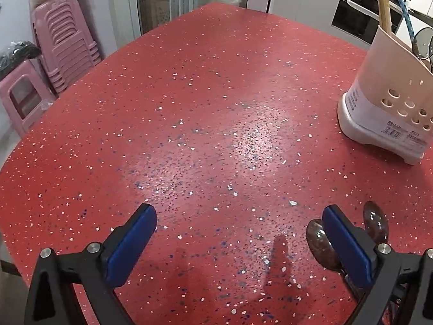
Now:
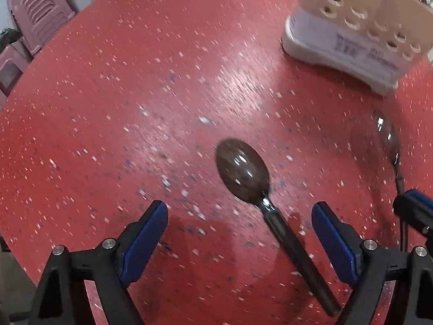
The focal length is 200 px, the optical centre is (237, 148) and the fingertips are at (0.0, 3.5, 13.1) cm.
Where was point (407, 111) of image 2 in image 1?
[429, 175]
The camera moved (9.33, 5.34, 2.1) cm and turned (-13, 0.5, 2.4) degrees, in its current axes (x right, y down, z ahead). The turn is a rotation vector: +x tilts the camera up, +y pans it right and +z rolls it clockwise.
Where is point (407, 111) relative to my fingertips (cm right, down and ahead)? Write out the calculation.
Same point in image 1: (429, 175)
Lens distortion: too large to triangulate
Depth by eye ≈ 18.5 cm
Right of the camera ≈ 22.0 cm
Down from the camera ≈ -4.7 cm
Offset = (right, down, depth) - fingertips = (22.0, -4.7, 18.5) - (0.0, 3.5, 13.1) = (22.0, -8.2, 5.4) cm
Between the fingers? no
